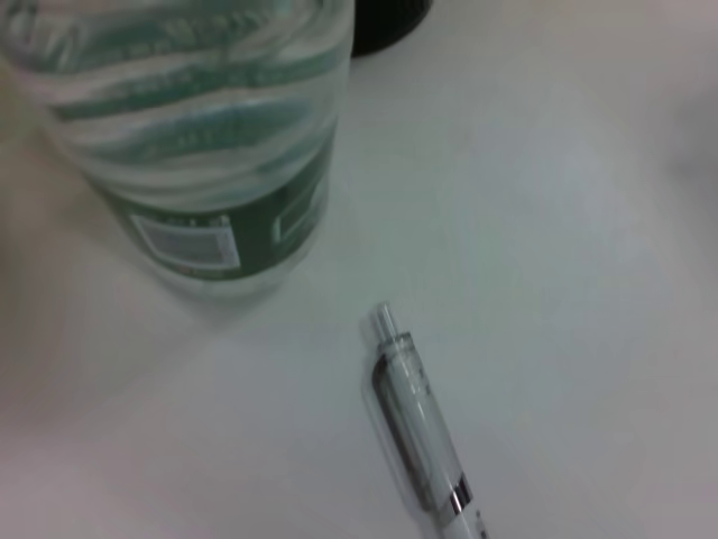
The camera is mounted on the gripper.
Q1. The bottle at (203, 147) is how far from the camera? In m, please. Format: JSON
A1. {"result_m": 0.116}

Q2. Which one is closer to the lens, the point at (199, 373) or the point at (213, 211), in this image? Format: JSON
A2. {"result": "point at (213, 211)"}

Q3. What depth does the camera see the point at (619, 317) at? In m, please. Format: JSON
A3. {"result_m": 0.218}

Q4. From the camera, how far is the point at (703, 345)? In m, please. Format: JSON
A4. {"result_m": 0.218}

